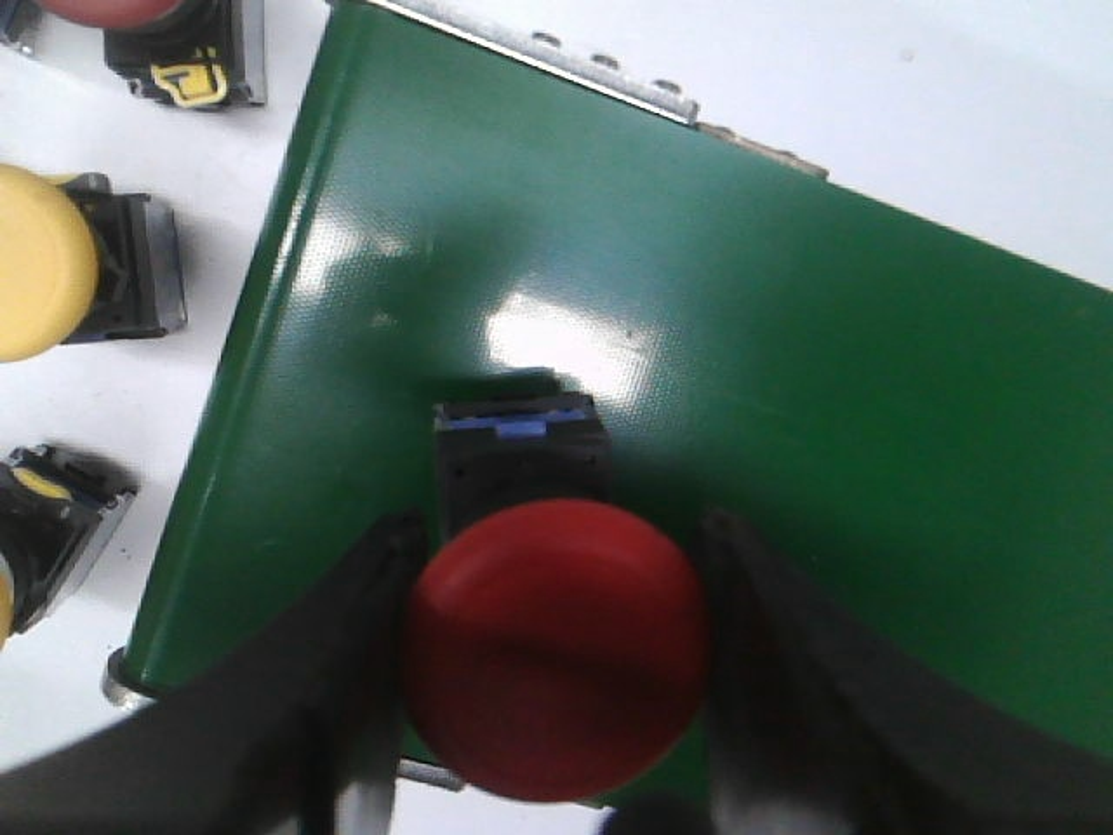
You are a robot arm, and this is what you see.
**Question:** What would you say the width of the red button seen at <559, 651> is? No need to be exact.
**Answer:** My estimate is 4 cm.

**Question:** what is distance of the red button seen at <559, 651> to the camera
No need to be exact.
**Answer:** The depth is 10 cm.

